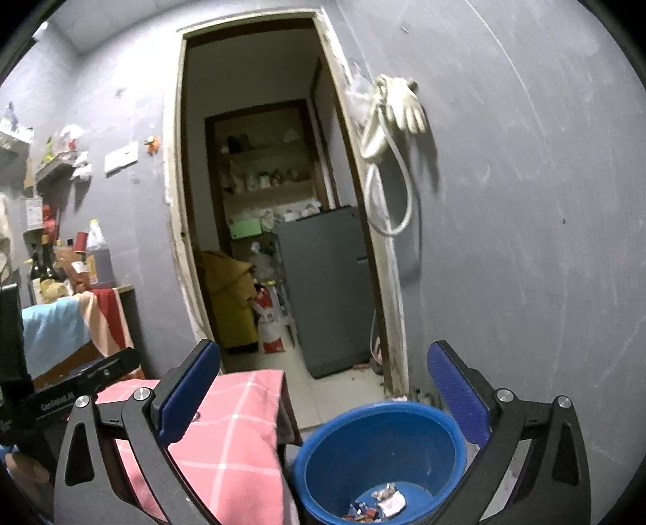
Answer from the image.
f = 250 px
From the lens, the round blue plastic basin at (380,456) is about 41.1 centimeters away.
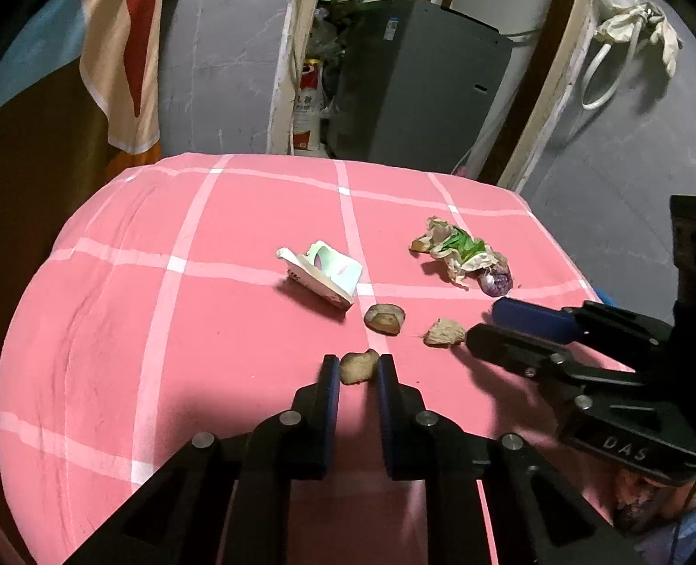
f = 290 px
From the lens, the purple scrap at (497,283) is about 18.3 centimeters away.
